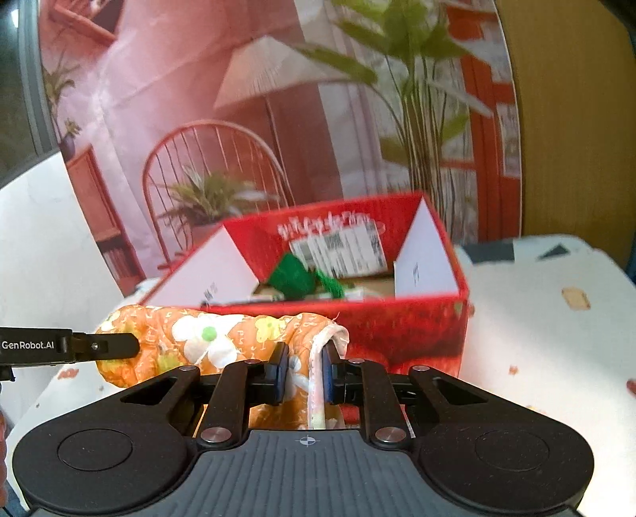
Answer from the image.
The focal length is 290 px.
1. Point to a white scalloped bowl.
no white scalloped bowl in view
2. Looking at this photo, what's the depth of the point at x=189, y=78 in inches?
20.5
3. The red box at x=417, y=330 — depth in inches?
7.7
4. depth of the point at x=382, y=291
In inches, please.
16.1
